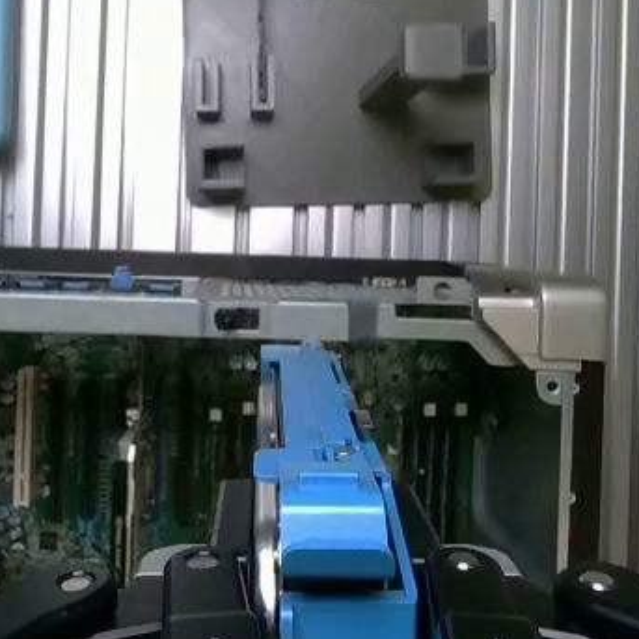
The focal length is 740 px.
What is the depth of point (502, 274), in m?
0.377
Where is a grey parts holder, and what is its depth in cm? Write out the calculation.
Pixel: (341, 40)
Endpoints: (186, 44), (493, 42)
Apparent size = sqrt((493 - 186)^2 + (44 - 42)^2) = 307 px
Physical size ≈ 19.8 cm
Depth = focal length * physical size / apparent size = 740 * 19.8 / 307 = 47.7 cm
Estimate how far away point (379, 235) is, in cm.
49.8
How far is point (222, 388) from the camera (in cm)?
47.2
